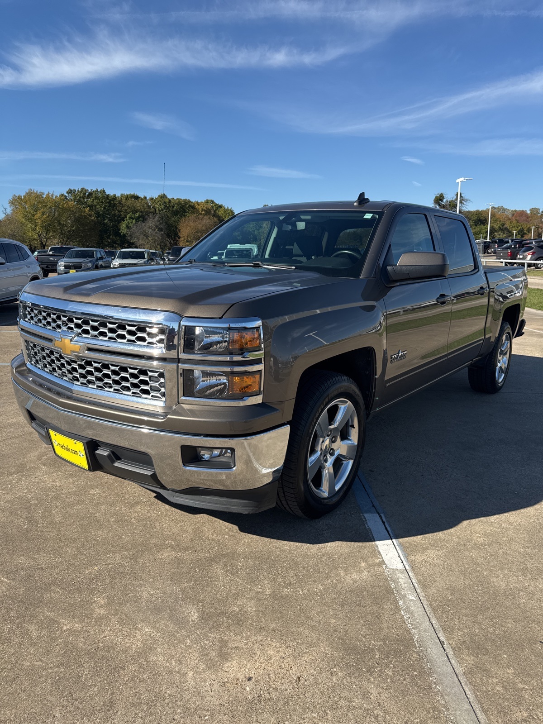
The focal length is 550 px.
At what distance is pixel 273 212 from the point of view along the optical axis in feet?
14.5

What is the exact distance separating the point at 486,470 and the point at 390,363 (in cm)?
117

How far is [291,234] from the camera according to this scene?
161 inches

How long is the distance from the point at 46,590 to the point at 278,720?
1.28 metres

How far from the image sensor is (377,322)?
3.42 meters

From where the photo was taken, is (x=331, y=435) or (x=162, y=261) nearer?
(x=331, y=435)

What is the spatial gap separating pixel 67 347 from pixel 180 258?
6.10 feet

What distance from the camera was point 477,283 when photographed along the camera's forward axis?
5203 mm

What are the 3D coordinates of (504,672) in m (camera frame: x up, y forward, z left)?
(-1.20, 2.13, -0.90)

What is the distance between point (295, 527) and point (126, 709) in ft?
4.67

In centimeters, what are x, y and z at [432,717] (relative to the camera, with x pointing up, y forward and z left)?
(-123, 191, -56)

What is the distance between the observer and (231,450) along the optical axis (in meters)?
2.55

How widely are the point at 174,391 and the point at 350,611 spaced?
127cm

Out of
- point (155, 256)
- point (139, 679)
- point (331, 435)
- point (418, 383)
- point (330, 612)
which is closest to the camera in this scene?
point (139, 679)

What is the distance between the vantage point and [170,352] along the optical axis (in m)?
2.50

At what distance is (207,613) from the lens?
8.02 feet

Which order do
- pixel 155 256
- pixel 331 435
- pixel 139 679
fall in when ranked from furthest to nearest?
pixel 155 256
pixel 331 435
pixel 139 679

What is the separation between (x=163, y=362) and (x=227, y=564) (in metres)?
1.10

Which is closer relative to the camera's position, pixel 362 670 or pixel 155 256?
pixel 362 670

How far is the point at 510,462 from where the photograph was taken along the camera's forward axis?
4.19 m

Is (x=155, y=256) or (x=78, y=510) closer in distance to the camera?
(x=78, y=510)

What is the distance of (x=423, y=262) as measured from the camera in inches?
141

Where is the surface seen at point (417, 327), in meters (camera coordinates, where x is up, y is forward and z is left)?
(0.25, 3.98, -1.06)
